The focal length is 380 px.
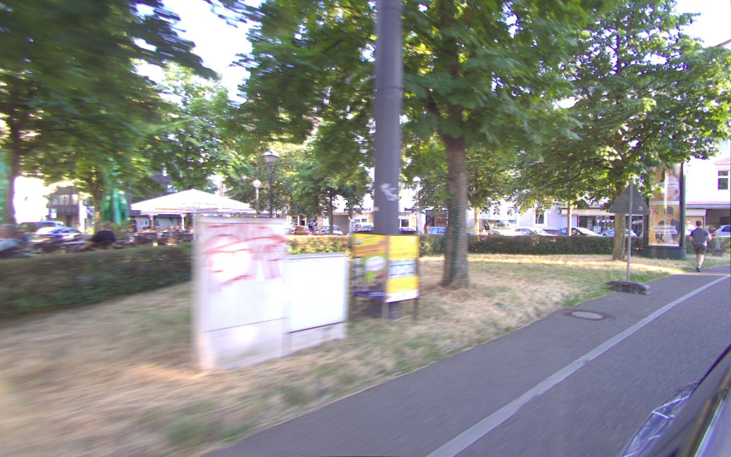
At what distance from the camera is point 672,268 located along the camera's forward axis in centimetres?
1217

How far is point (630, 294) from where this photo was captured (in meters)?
8.04

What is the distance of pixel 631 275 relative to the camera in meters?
10.5

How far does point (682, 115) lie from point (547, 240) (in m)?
6.53

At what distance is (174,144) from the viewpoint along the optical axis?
22.5 meters

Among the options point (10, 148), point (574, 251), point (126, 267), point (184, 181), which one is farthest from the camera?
point (184, 181)

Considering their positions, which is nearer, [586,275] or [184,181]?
[586,275]

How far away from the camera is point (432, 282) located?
773 centimetres

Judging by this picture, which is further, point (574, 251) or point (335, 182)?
point (574, 251)

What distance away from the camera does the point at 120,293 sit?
6.64 metres

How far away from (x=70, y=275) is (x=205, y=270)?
395 centimetres

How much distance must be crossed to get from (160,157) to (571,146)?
23013 mm

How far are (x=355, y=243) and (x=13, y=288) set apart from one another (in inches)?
188

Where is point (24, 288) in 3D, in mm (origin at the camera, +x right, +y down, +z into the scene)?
(-4751, 881, 5349)

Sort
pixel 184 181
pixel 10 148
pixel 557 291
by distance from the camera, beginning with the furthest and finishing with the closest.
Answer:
pixel 184 181 > pixel 10 148 > pixel 557 291

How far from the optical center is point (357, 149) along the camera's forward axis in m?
48.7

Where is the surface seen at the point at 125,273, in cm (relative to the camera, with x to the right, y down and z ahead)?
(-433, 88, 695)

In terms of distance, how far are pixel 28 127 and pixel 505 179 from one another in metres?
20.8

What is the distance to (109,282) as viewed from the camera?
6.43m

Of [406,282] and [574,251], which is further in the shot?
[574,251]

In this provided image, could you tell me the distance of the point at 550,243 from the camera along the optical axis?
17090mm

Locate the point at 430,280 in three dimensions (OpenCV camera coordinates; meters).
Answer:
(1.51, 1.16, 8.21)

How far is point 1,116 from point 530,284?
13487 millimetres
